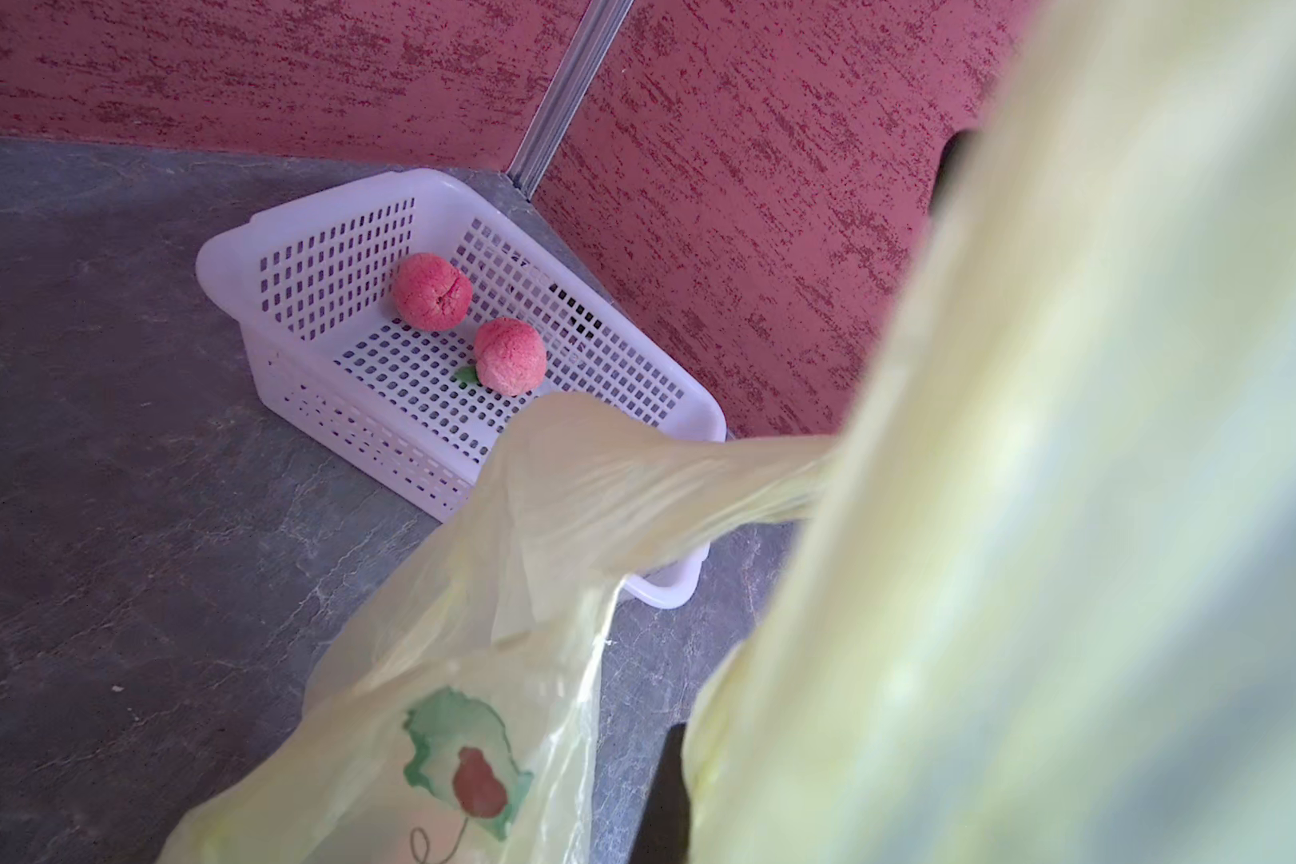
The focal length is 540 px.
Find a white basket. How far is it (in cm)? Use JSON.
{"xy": [280, 284], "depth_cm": 34.6}
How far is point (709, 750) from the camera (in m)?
0.084
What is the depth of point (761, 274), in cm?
76.0
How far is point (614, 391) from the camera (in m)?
0.555
